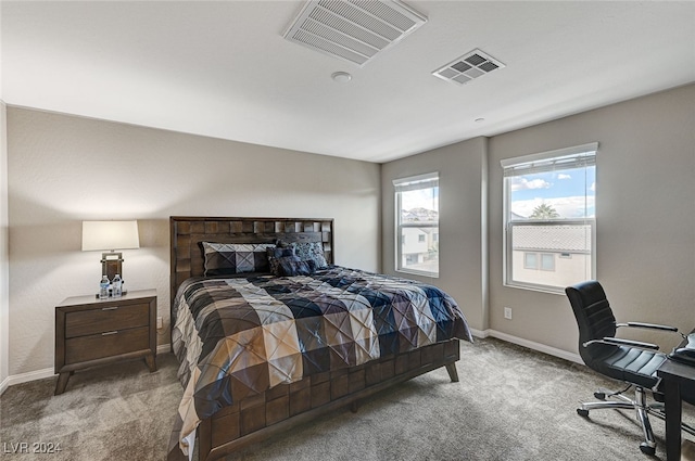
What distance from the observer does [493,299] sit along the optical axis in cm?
385

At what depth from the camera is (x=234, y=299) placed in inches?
87.0

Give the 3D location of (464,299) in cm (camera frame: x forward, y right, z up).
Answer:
(401, 151, -90)

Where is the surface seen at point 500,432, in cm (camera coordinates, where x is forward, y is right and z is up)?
(204, 101, -133)

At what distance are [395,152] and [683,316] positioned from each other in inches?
136

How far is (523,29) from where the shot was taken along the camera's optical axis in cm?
178

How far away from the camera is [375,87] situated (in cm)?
249

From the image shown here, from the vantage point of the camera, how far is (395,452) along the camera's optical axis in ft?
6.09

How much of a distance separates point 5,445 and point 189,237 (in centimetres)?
210

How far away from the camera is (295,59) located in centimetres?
206

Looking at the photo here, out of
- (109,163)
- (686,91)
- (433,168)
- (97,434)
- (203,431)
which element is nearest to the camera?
(203,431)

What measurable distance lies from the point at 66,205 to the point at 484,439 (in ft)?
13.3

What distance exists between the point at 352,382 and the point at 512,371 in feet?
5.55

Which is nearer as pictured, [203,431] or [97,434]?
[203,431]

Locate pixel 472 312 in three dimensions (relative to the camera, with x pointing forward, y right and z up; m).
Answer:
(3.91, 1.59, -1.04)

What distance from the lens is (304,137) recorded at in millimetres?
3822

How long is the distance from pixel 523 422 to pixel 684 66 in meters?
2.74

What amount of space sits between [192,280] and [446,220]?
126 inches

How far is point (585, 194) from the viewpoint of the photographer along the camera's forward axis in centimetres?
306

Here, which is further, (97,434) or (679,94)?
(679,94)

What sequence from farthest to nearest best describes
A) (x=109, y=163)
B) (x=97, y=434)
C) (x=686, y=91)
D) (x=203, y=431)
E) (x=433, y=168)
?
1. (x=433, y=168)
2. (x=109, y=163)
3. (x=686, y=91)
4. (x=97, y=434)
5. (x=203, y=431)

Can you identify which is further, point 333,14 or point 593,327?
point 593,327

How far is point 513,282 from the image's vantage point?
3.68 meters
